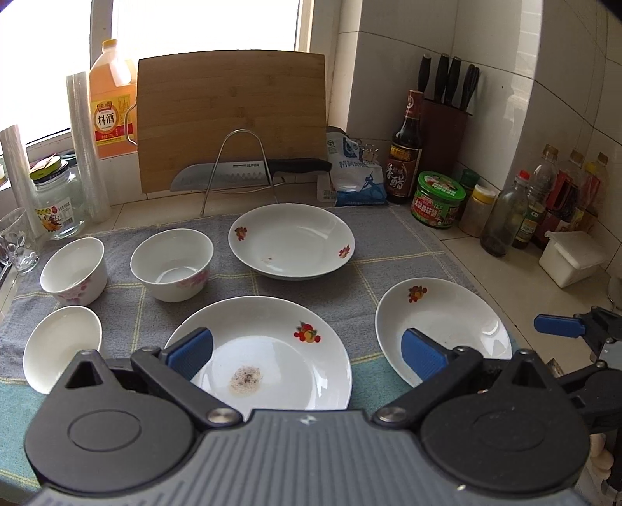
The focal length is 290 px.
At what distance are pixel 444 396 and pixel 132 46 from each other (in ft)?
2.548

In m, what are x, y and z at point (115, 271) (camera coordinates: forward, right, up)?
(0.364, -0.284, -0.015)

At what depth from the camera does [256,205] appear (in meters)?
0.541

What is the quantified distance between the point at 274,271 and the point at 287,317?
96 mm

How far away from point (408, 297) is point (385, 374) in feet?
0.368

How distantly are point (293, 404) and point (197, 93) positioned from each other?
1.621 feet

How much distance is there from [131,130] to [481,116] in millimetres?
723

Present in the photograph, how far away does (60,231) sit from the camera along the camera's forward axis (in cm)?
40.4

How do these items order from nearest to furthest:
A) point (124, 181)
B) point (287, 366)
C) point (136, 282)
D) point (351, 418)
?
point (351, 418) → point (287, 366) → point (136, 282) → point (124, 181)

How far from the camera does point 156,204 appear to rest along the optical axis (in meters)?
0.528

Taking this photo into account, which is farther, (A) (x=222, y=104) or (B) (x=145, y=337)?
(A) (x=222, y=104)

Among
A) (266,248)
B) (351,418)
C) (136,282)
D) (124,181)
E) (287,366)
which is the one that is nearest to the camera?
(351,418)

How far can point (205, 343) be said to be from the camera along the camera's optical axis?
12.6 centimetres

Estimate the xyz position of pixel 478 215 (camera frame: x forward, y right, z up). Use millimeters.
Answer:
(508, 344, 92)

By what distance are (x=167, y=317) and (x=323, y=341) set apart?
0.624 ft

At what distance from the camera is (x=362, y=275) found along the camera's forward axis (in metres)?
0.411

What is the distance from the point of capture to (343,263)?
15.07 inches

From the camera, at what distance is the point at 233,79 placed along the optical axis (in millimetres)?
434

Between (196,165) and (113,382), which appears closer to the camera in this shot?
(113,382)

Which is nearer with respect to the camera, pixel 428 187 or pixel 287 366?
pixel 287 366

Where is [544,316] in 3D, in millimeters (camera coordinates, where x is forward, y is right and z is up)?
(205, 226, -52)

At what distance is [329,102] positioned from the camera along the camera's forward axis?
63.1 cm

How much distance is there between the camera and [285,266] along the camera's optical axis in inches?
16.04
